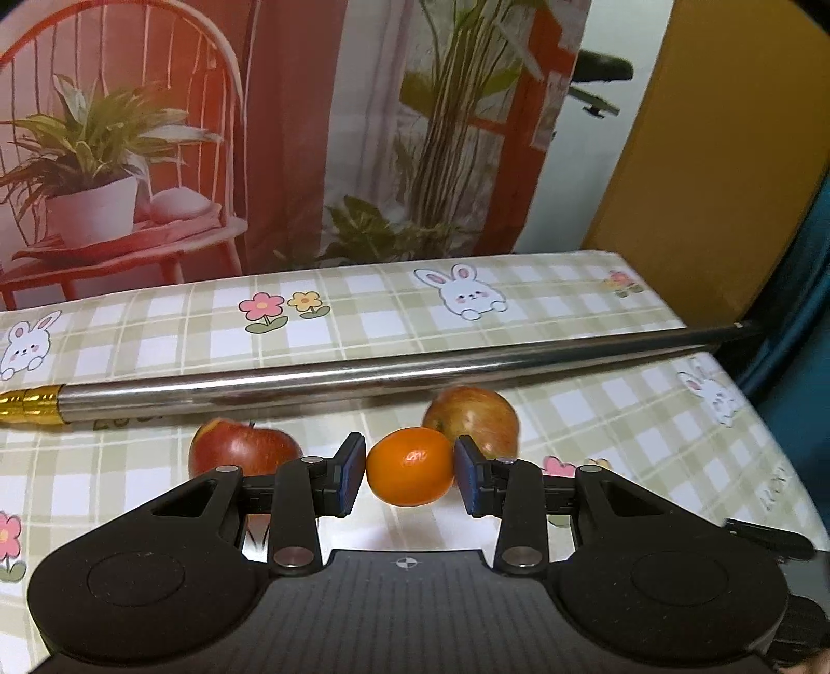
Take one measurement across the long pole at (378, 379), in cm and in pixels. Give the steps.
Real span ≈ 2.4 cm
Endpoints: (377, 358), (380, 394)
Span in pixels = √((380 − 377)² + (394 − 358)²) = 36 px
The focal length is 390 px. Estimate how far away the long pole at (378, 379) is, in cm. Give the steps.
Distance = focal length × real span ÷ span in pixels = 390 × 2.4 ÷ 36 = 26.0 cm
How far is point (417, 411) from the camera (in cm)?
27.5
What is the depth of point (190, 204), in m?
0.423
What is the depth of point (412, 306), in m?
0.358
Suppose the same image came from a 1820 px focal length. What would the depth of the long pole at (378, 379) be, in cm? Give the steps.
Distance = focal length × real span ÷ span in pixels = 1820 × 2.4 ÷ 36 = 121.3 cm
